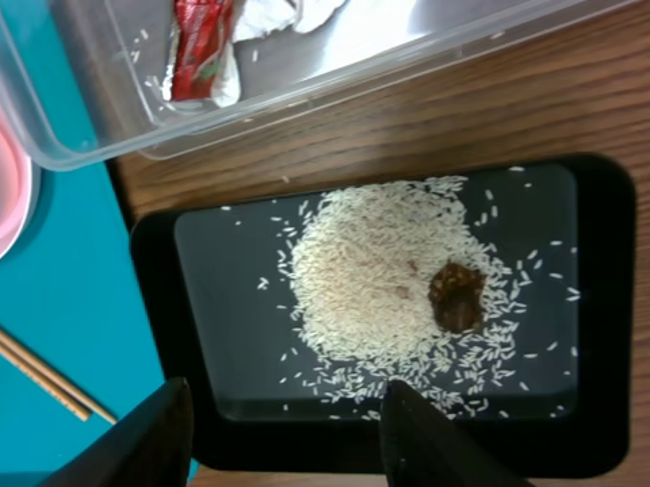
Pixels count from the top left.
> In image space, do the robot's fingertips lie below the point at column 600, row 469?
No.
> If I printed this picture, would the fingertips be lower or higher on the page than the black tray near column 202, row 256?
The fingertips are lower in the picture.
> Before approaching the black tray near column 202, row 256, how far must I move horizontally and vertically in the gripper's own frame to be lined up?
Move 58 millimetres left and 63 millimetres down.
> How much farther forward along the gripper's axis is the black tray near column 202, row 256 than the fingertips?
198 millimetres more.
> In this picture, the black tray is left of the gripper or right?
The answer is left.
